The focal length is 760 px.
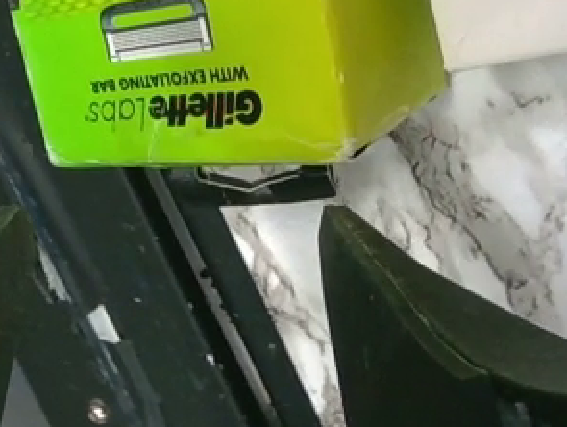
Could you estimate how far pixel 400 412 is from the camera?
94 millimetres

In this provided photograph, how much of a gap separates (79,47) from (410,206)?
0.331 ft

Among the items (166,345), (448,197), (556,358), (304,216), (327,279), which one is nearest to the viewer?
(556,358)

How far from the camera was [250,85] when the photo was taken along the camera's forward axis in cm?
16.3

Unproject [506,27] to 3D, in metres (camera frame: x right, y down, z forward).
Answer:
(0.044, -0.037, 0.150)

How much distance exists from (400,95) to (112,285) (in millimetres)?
175

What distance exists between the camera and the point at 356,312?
0.384ft

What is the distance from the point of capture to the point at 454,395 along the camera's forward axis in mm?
74

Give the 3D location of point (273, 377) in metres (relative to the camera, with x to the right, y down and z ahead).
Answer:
(-0.004, 0.058, 0.278)

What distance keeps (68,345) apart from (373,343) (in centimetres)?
25.4

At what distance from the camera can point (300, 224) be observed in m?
0.240

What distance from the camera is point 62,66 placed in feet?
0.634

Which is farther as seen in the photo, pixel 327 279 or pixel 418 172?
pixel 418 172

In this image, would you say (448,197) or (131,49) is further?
(448,197)

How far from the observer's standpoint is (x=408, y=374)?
9.0 centimetres

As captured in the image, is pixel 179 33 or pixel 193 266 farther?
pixel 193 266

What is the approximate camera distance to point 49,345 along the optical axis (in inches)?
13.37

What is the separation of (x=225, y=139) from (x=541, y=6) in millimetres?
72

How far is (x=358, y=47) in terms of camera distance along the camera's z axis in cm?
15.3

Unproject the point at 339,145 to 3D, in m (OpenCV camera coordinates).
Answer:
(0.011, -0.014, 0.156)

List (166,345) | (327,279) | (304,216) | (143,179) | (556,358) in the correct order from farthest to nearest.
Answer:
(166,345), (143,179), (304,216), (327,279), (556,358)
